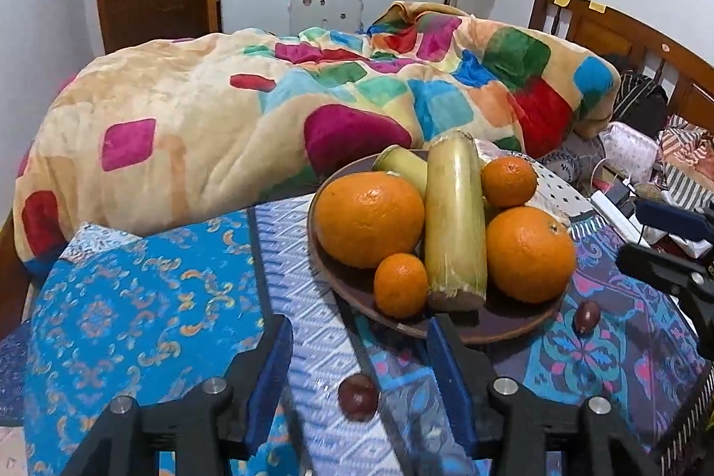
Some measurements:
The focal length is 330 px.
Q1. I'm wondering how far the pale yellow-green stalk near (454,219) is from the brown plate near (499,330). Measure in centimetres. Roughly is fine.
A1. approximately 7 cm

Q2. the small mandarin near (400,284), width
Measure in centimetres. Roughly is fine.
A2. approximately 3 cm

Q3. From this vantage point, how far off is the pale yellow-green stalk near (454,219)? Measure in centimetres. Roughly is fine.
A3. approximately 18 cm

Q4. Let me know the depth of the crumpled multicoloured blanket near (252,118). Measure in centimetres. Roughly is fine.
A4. approximately 43 cm

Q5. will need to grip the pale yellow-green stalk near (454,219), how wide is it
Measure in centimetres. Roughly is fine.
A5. approximately 3 cm

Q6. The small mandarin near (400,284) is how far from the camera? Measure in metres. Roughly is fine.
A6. approximately 0.16 m

